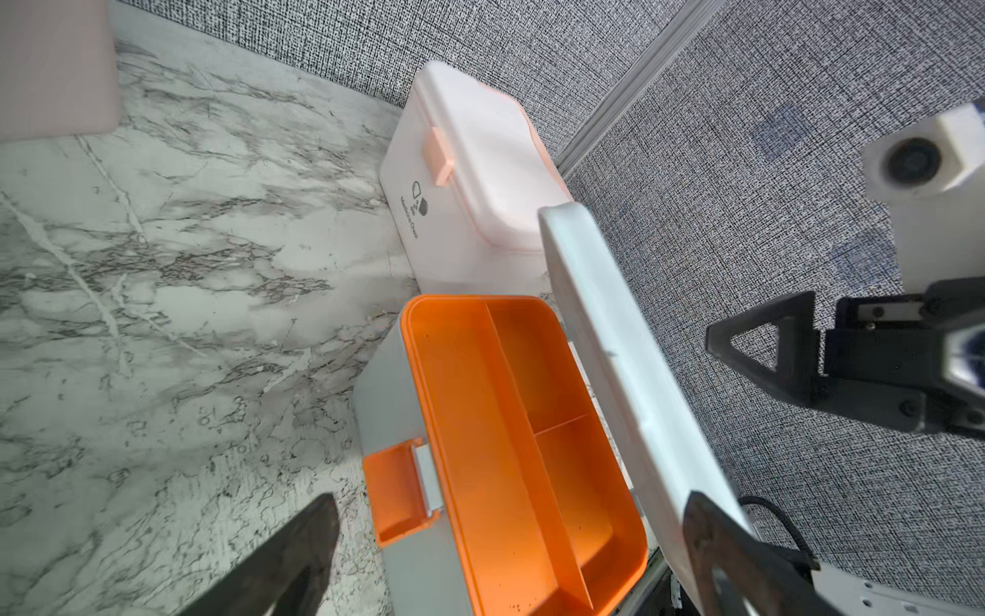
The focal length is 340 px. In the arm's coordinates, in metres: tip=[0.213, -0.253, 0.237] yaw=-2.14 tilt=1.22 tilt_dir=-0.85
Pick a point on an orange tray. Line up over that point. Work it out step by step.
Orange tray: at (495, 427)
Where the gripper would land: (307, 561)
Gap right in the picture ≈ 0.077 m
Gap up in the picture ≈ 0.072 m
Picture right, in the arm's axes = (cos(yaw), sin(yaw)) = (cos(-2.14), sin(-2.14)) = (-0.539, -0.842)
Picture up, in the arm's axes = (-sin(yaw), cos(yaw)) = (0.842, -0.539)
Move = gap right × picture right + gap up × picture up = 0.077 × (-0.539, -0.842) + 0.072 × (0.842, -0.539) = (0.019, -0.104) m
New position = tip + move = (0.213, -0.253) + (0.019, -0.104) = (0.232, -0.357) m
Distance to move = √(0.019² + (-0.104)²) = 0.106 m
Lined up before the move (within 0.02 m)? 0.106 ≥ 0.02, so no
